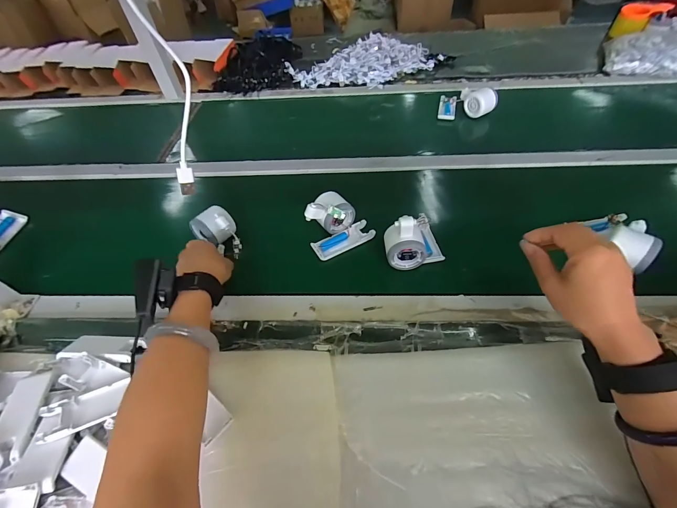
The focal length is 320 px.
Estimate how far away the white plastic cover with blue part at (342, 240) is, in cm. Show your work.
Opposite edges: (316, 255), (373, 229)
Real span ≈ 10.5 cm
Span in pixels = √((373 - 316)² + (255 - 229)²) = 63 px
Depth = focal length · real span / span in pixels = 320 · 10.5 / 63 = 53.3 cm
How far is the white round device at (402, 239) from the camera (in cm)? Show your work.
Opposite edges: (405, 215), (405, 270)
Real span ≈ 8.3 cm
Span in pixels = 270 - 215 = 55 px
Depth = focal length · real span / span in pixels = 320 · 8.3 / 55 = 48.3 cm
